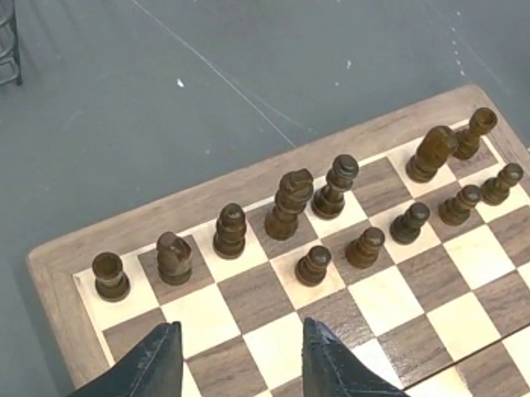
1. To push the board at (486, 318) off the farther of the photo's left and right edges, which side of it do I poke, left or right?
Right
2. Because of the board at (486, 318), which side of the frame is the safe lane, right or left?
Left
